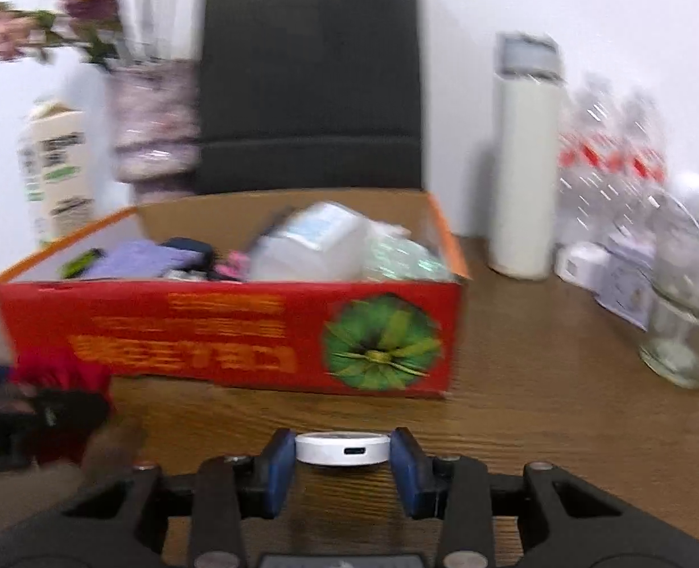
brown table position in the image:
(540, 383)
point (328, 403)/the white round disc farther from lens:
Point (328, 403)
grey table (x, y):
Not in view
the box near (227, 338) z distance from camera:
0.22 m
